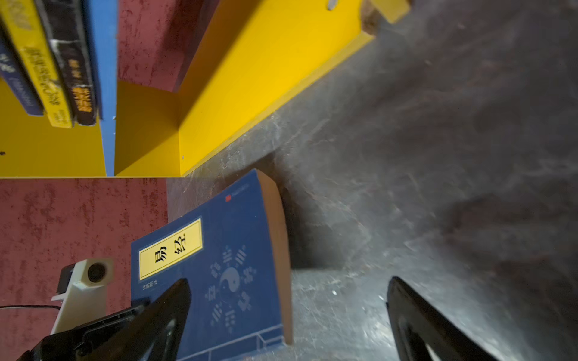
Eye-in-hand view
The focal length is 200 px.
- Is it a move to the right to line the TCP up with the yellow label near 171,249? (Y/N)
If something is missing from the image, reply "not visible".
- N.
